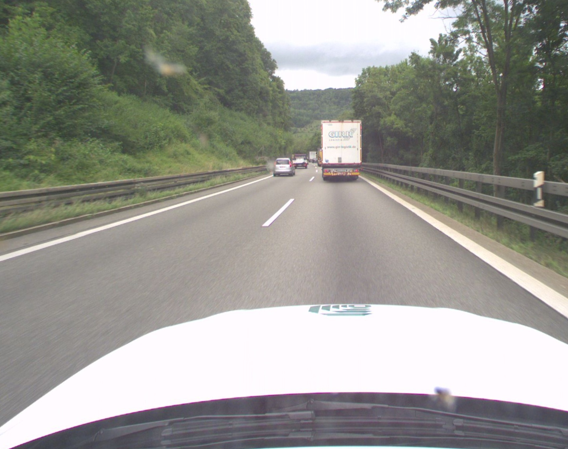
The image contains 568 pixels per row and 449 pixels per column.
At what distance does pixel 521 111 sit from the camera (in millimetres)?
15239

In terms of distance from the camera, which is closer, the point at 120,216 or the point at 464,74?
the point at 120,216

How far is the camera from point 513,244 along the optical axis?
20.4 feet

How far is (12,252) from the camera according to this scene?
721cm

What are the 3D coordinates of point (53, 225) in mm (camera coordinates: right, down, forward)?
(-5210, -56, 9774)

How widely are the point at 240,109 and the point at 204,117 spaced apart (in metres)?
19.8

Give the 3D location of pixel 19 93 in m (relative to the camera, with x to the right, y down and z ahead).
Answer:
(-10.24, -5.18, 15.96)

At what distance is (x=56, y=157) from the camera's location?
15.9 metres

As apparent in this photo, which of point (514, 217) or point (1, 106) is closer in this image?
point (514, 217)

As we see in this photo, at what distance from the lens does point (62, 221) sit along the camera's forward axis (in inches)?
394

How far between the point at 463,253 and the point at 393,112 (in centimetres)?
3938

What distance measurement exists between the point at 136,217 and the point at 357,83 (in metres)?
48.9

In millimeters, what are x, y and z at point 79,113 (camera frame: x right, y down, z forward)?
(-8973, -4964, 17881)

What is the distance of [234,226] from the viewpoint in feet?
29.2

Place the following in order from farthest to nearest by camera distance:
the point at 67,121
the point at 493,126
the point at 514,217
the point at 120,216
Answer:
1. the point at 493,126
2. the point at 67,121
3. the point at 120,216
4. the point at 514,217

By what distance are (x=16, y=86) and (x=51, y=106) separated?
1333 millimetres

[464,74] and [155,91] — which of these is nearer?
[464,74]

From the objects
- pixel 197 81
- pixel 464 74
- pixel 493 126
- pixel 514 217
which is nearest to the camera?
pixel 514 217

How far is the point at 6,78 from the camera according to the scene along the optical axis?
15608 millimetres

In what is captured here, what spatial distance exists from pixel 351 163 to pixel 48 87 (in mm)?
15309

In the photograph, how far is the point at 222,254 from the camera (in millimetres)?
6459

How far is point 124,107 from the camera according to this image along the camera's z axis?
24231mm

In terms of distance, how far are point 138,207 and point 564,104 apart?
18.2 meters
